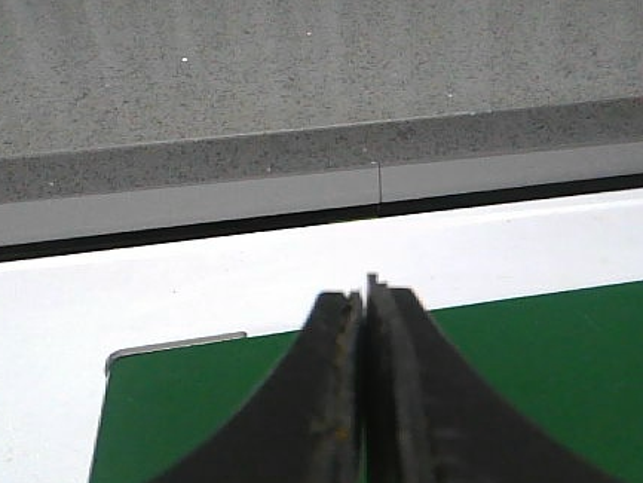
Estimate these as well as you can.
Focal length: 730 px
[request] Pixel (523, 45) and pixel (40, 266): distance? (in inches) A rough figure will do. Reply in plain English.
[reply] The estimated distance from pixel (40, 266) to pixel (523, 45) is 18 in.
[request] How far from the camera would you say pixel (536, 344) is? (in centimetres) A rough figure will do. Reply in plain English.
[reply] The distance between the lens and pixel (536, 344) is 41 cm.
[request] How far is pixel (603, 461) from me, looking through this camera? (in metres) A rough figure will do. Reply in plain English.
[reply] Pixel (603, 461) is at a depth of 0.35 m.
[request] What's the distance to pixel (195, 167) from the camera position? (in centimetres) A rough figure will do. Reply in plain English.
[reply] The distance from the camera to pixel (195, 167) is 58 cm.
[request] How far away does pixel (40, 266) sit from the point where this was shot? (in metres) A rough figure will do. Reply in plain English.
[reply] From the viewpoint of this photo, pixel (40, 266) is 0.61 m away.
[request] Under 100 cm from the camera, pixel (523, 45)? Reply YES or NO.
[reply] YES
